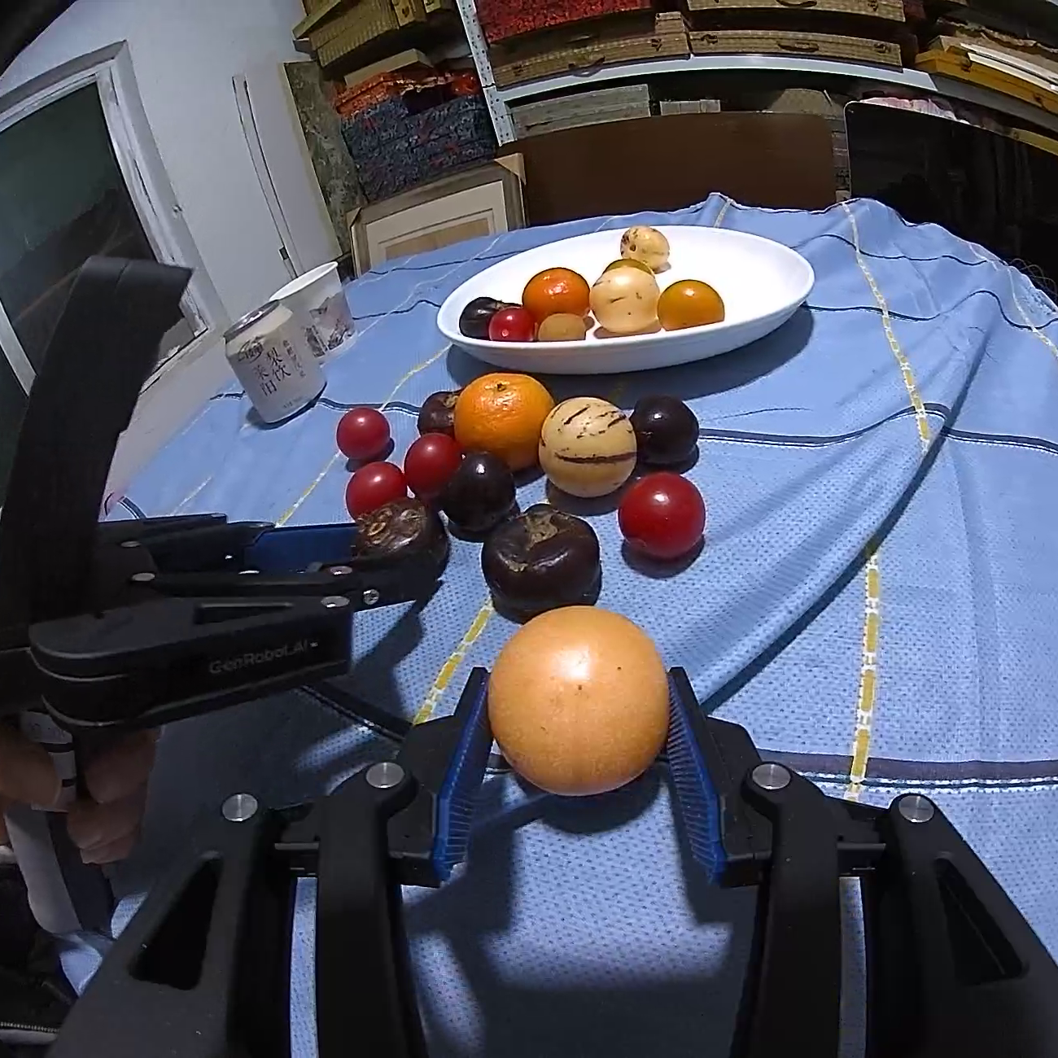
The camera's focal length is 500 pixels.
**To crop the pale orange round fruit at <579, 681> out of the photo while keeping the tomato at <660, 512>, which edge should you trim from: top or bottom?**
bottom

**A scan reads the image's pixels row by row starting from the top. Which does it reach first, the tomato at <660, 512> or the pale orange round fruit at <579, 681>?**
the tomato

